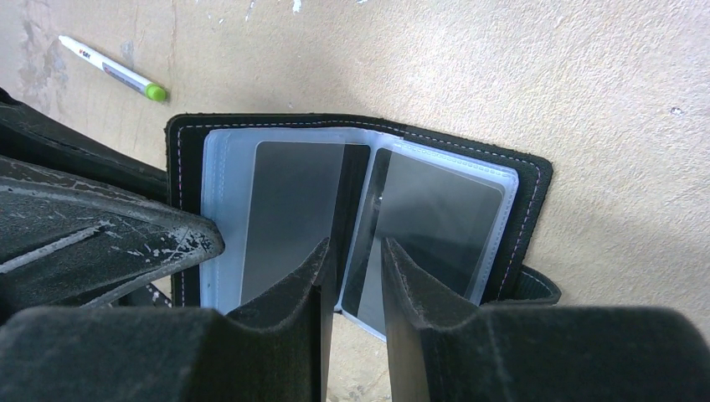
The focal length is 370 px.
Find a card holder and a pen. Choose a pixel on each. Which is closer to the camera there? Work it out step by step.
Card holder: at (215, 141), depth ≈ 11.5 cm
Pen: at (139, 83), depth ≈ 23.1 cm
Depths: 11.5 < 23.1
Answer: card holder
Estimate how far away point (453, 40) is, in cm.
13.6
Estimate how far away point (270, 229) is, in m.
0.139
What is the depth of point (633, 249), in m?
0.121
